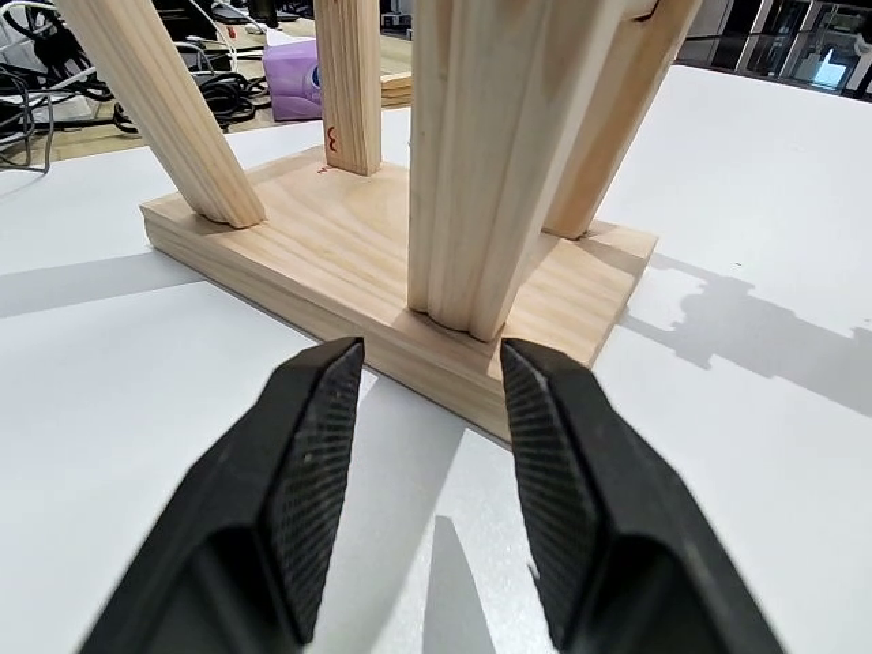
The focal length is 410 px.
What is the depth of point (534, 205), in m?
0.11
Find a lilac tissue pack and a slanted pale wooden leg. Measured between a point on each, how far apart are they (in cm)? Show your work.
Lilac tissue pack: pixel (289, 61), depth ~ 43.8 cm
Slanted pale wooden leg: pixel (123, 34), depth ~ 15.2 cm
Offset in the image plane ~ 18.3 cm
Depth offset = 43.8 - 15.2 = 28.6 cm
Total distance = sqrt(offset in the image plane**2 + depth offset**2) = sqrt(18.3**2 + 28.6**2) = 34.0 cm
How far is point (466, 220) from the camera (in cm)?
12.1
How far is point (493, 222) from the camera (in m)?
0.12
